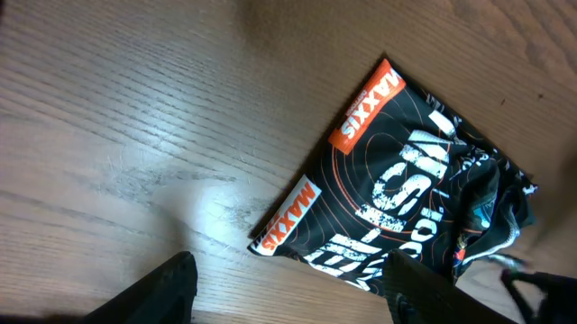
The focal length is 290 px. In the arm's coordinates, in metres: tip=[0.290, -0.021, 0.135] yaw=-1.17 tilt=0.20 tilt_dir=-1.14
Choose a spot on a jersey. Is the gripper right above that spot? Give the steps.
Jersey: at (407, 188)
Where the gripper would land: (251, 124)
Offset right in the image ≈ 0.114 m
Offset up in the image ≈ -0.043 m
Image right, in the arm's axes = (cos(yaw), sin(yaw)) = (cos(-1.17), sin(-1.17)) = (0.390, -0.921)
Image up, in the arm's axes = (-sin(yaw), cos(yaw)) = (0.921, 0.390)
Move = offset right × image right + offset up × image up = 0.114 × (0.390, -0.921) + (-0.043) × (0.921, 0.390) = (0.005, -0.122) m
New position = tip + move = (0.290, -0.021) + (0.005, -0.122) = (0.295, -0.143) m
Length of the move = √(0.005² + (-0.122)²) = 0.122 m
Lined up (within 0.02 m)? 0.122 ≥ 0.02, so no
